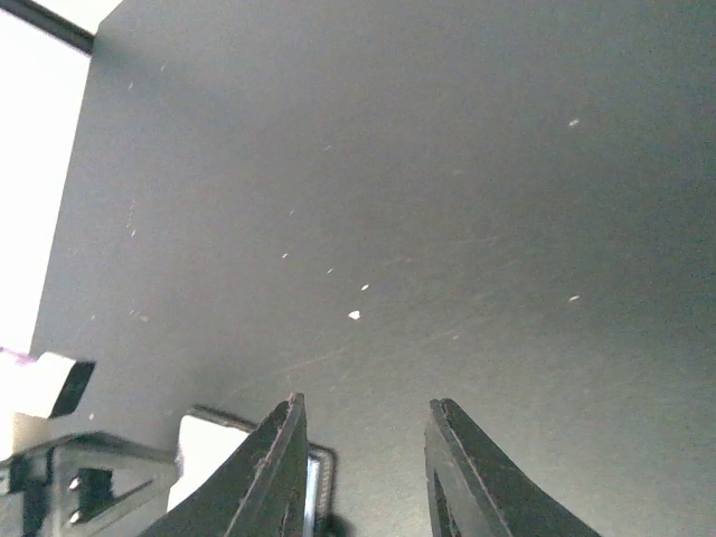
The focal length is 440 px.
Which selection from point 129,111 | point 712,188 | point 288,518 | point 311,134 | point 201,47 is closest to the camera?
point 288,518

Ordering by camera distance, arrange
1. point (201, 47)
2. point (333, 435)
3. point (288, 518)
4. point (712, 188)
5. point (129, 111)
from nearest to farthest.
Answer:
point (288, 518) < point (712, 188) < point (333, 435) < point (201, 47) < point (129, 111)

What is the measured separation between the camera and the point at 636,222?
0.181 m

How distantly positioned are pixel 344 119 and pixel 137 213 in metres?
0.300

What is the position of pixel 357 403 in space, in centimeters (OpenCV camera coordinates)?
(0.2, 7.7, 25.2)

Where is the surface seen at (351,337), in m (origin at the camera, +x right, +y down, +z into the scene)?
(-0.001, 0.040, 0.264)

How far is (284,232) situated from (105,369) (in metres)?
0.289

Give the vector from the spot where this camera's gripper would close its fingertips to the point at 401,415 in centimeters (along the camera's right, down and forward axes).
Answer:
(2.3, 4.4, 13.8)

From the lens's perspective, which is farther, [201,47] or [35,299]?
[35,299]

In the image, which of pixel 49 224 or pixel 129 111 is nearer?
pixel 129 111

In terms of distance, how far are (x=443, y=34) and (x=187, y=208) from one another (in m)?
0.276

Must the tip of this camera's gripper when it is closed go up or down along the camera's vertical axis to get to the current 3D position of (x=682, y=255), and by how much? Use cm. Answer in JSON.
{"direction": "up", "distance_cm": 3.9}

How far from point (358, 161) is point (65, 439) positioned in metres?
0.284

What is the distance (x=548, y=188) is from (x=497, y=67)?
0.078m

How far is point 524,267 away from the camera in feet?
0.679

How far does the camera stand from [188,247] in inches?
15.83

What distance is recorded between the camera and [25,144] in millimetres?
688

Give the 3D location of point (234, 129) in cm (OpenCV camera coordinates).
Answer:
(-10.7, -12.6, 39.1)

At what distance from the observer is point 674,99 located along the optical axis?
0.594 ft

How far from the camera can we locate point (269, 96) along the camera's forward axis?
14.43 inches

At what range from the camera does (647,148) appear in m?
0.184

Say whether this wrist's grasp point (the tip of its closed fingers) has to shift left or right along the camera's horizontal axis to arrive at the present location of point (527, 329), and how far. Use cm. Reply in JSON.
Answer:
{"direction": "right", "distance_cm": 7.7}

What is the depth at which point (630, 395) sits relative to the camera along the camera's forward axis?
171 mm

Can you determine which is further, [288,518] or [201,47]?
[201,47]

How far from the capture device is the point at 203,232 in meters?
0.392

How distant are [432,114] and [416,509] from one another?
0.707 feet

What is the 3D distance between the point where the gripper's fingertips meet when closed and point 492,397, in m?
0.129
